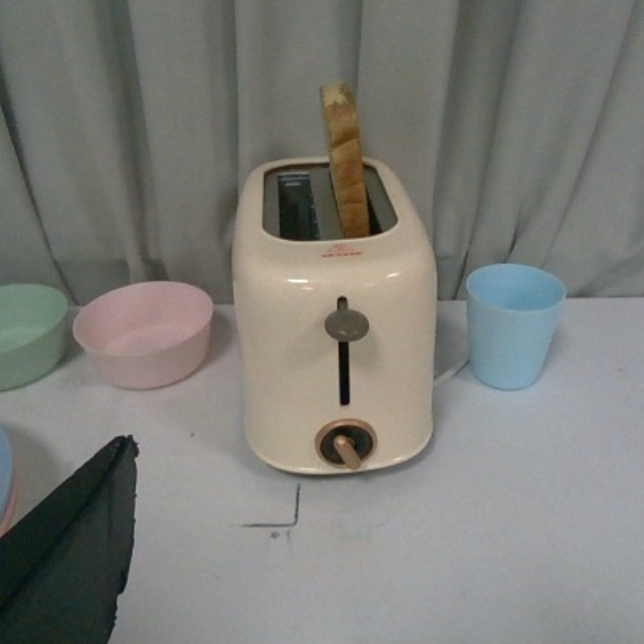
Before I do anything, I need to know how wide the cream toaster at <334, 309> is. Use inches. Answer in JSON.
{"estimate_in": 4.8}
Estimate the distance between the camera and the cream toaster at <334, 309>. Use inches. Answer in JSON.
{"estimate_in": 14.5}
What would a ruler say the cream toaster at <334, 309> is, lengthwise, in inches? Answer in JSON.
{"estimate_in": 7.5}
